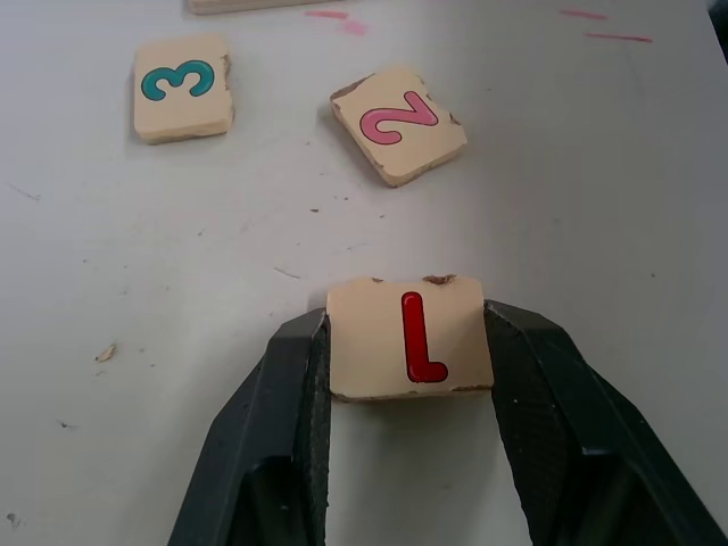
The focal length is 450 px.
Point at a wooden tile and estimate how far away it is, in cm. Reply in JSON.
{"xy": [405, 338], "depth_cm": 9.5}
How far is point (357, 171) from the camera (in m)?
0.12
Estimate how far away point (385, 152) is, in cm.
12.0
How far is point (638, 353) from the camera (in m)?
0.10
